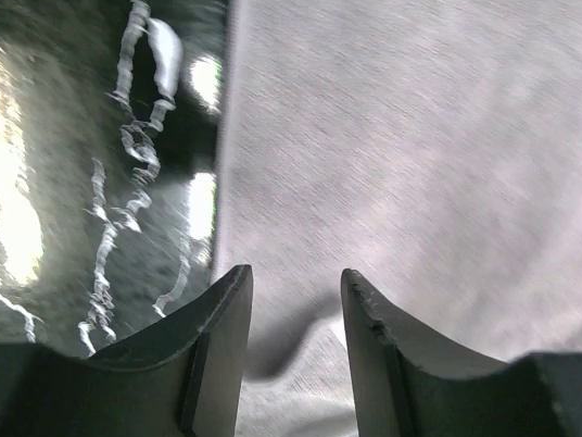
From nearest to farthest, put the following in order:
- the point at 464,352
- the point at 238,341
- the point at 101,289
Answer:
the point at 464,352, the point at 238,341, the point at 101,289

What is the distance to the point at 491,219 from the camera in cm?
26.5

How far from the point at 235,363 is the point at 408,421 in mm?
65

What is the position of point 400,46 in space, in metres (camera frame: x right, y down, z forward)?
(0.049, -0.077, 0.189)

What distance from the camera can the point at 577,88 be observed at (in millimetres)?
242

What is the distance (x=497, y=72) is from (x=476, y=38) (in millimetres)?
25

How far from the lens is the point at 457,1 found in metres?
0.19

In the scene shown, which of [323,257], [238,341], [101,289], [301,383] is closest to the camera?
[238,341]

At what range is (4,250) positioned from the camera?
16.7 cm

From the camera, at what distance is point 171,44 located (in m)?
0.15

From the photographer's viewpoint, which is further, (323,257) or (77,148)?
(323,257)

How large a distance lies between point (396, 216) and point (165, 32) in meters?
0.15

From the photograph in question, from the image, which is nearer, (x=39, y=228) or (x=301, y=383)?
(x=39, y=228)

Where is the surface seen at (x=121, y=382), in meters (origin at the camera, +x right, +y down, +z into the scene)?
(-0.018, 0.018, 0.046)

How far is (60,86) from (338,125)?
11.3 cm

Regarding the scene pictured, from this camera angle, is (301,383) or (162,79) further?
(301,383)

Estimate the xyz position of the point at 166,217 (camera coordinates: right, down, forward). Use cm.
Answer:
(-5.4, 0.0, 18.5)

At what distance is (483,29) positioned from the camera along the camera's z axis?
0.659 ft

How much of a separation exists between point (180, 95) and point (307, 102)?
5.4cm

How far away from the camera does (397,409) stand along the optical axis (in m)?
0.06

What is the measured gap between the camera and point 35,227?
0.17m

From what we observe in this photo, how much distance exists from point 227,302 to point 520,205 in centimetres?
23.6

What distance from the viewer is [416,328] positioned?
0.09m
